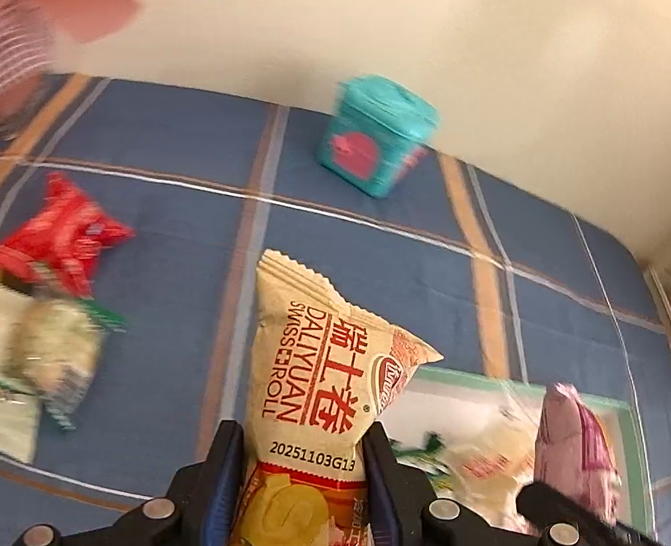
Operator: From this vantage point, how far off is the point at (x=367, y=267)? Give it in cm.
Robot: 31.9 cm, roughly.
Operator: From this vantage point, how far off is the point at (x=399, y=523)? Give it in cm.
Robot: 7.3 cm, roughly.
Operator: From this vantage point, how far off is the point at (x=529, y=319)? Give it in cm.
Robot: 35.9 cm, roughly.
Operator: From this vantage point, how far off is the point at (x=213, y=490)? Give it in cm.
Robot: 7.8 cm, roughly.
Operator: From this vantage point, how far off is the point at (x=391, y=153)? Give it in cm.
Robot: 33.9 cm, roughly.
